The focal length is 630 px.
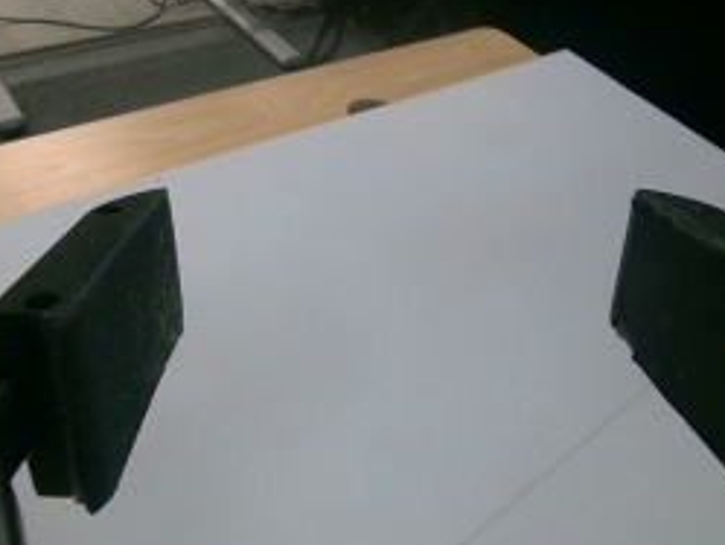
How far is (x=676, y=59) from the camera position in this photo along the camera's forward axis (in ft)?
4.03

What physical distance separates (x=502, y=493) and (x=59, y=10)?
2074 millimetres

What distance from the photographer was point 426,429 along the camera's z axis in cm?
32.8

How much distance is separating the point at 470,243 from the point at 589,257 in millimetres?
88

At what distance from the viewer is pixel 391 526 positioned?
288 millimetres

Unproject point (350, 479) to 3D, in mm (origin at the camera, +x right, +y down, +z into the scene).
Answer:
(-6, 99, 300)

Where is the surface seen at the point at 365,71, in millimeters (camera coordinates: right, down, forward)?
(3, -195, 617)

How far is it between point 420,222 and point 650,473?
0.694 ft

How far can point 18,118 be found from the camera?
1458 millimetres

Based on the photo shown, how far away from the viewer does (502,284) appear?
415mm

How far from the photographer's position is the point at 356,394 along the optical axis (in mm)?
334

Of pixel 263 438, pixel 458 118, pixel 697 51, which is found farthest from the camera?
pixel 697 51

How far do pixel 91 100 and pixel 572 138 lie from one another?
141.0cm

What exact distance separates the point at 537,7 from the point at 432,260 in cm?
128.7

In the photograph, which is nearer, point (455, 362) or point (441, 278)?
point (455, 362)

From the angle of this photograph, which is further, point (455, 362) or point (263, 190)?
point (263, 190)

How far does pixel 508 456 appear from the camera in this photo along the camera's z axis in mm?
326

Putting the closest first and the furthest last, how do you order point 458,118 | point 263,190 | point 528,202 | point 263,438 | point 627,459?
point 263,438 → point 627,459 → point 263,190 → point 528,202 → point 458,118

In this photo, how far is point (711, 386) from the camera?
89mm

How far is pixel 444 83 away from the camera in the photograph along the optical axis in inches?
24.72

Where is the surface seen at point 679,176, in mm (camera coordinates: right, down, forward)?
(274, -83, 547)

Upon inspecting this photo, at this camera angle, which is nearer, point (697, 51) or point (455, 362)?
point (455, 362)

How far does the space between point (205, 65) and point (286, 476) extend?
173.4 centimetres
